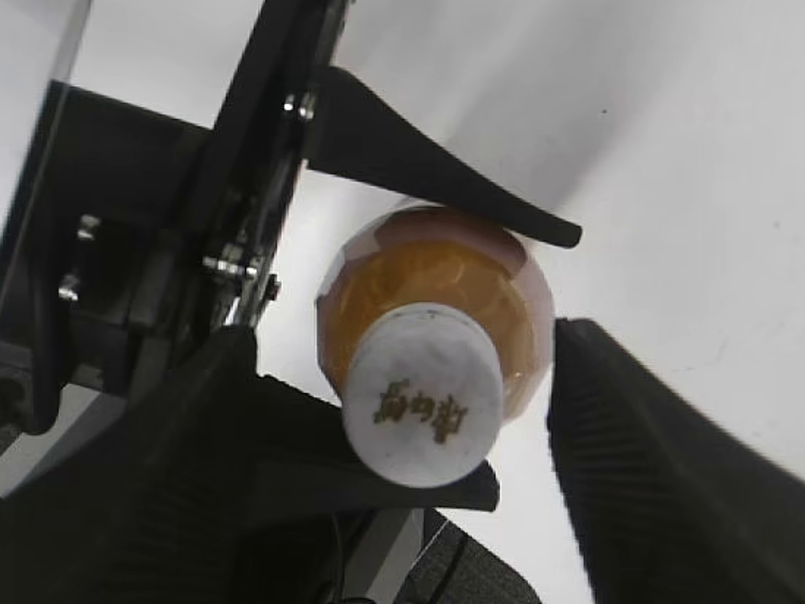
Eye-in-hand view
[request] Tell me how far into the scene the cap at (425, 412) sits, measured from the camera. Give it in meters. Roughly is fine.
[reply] 0.12
